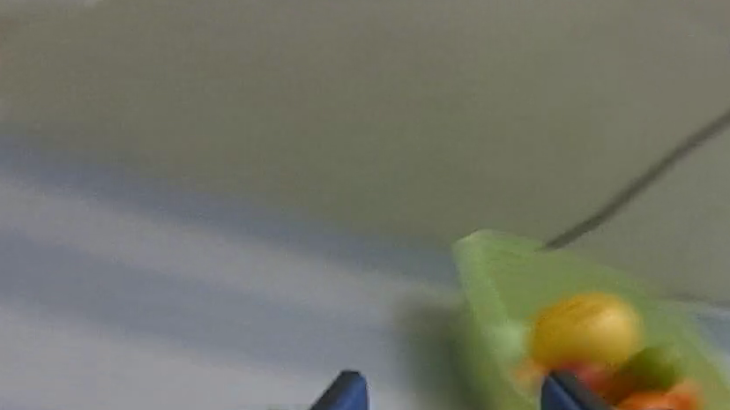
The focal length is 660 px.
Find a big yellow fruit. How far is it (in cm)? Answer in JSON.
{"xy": [589, 326], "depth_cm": 35.0}
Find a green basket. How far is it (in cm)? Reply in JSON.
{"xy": [510, 279], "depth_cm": 42.6}
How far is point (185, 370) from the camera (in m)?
0.271
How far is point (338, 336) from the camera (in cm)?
34.7
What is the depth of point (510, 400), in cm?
29.5
